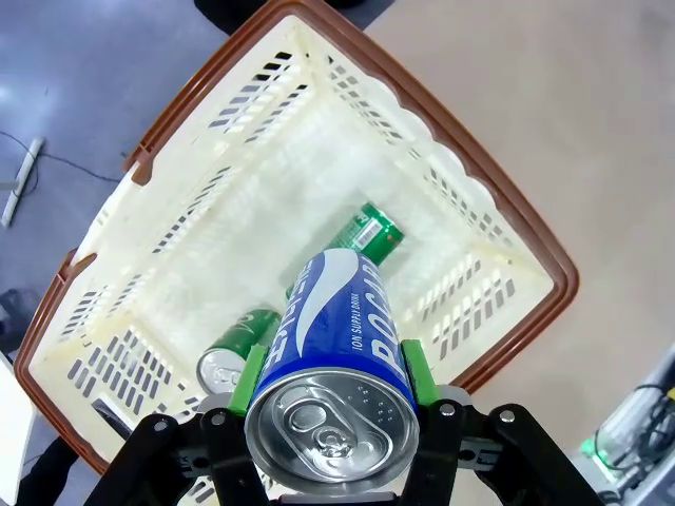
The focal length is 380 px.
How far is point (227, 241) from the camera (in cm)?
41.6
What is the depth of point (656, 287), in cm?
38.7
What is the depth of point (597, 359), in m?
0.410
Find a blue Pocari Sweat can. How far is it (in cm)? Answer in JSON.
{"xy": [331, 427], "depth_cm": 10.3}
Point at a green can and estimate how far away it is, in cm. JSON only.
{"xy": [371, 234], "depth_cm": 35.1}
